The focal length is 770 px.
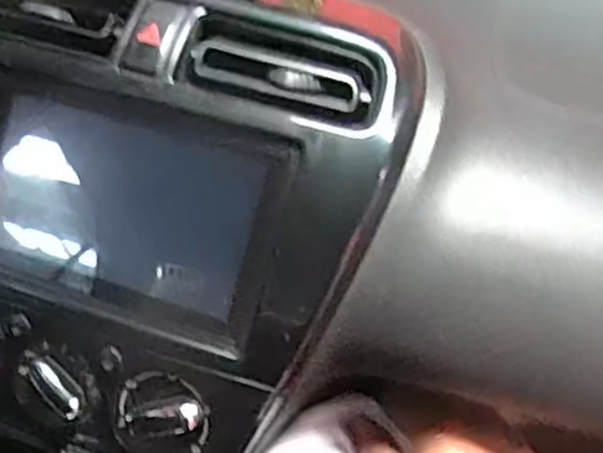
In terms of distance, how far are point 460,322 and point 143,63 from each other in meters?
0.215

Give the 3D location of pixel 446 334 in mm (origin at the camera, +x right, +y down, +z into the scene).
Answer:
(73, 55, 407)

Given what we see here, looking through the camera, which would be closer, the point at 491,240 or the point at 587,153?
the point at 491,240

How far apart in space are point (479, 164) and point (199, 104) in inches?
5.86

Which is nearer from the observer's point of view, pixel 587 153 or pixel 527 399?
pixel 527 399

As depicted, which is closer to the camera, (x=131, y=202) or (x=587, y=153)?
(x=131, y=202)

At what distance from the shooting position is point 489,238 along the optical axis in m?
0.405

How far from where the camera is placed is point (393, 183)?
403 mm

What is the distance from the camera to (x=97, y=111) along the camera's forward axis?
1.352ft

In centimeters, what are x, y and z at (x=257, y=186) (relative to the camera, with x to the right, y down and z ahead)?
(-2.3, -2.1, 39.9)

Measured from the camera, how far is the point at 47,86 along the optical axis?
41.7 cm

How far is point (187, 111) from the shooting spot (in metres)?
0.403

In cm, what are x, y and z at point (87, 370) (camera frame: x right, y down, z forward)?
(-11.8, 8.0, 41.7)

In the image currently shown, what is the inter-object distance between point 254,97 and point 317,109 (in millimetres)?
34

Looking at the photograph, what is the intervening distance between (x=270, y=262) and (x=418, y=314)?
8.0cm

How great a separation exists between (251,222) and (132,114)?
8.8 cm

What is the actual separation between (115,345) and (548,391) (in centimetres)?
22.5

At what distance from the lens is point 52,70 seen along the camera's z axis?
41.6cm

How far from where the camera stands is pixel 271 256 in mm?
404

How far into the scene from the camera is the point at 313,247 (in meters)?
0.403

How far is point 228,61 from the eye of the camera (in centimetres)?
40.9
